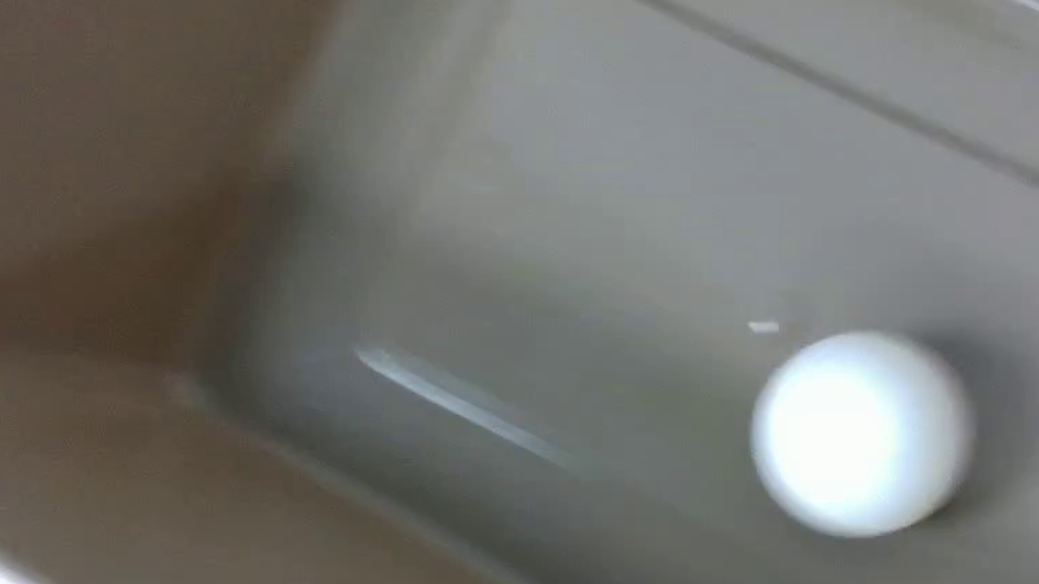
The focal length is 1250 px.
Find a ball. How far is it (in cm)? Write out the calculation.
Pixel: (861, 408)
Edges: (753, 433), (973, 433)
Size in the image = 973 - 753 = 220 px
Physical size ≈ 4.1 cm
Depth = focal length × physical size / size in the image = 1250 × 4.1 / 220 = 23.3 cm
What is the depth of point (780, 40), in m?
0.270
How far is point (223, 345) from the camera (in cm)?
28.6
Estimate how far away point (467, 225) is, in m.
0.279
